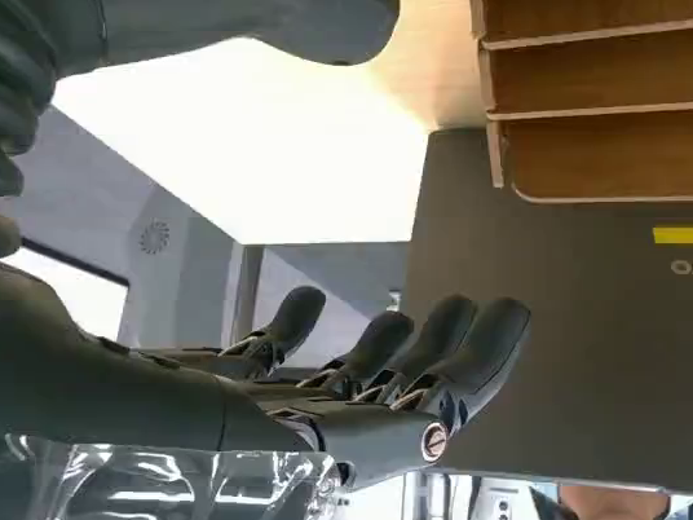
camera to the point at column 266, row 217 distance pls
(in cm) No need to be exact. Roughly 62 cm from the viewpoint.
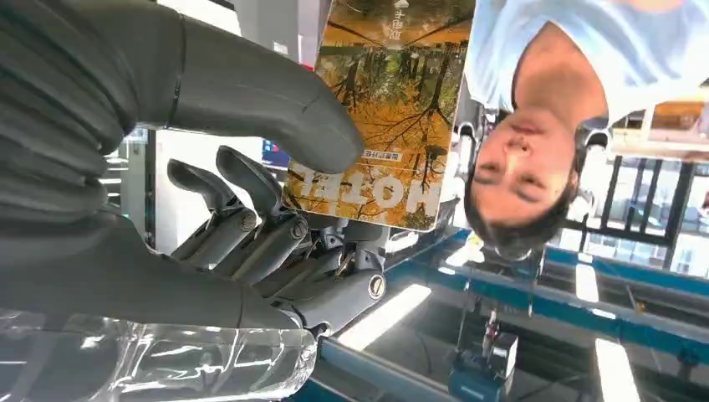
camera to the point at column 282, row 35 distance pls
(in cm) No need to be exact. Roughly 135 cm from the viewpoint.
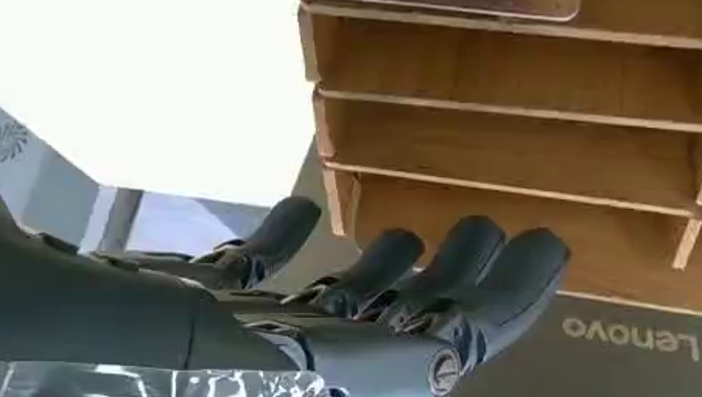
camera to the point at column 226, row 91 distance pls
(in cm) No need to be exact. Roughly 44 cm from the viewpoint.
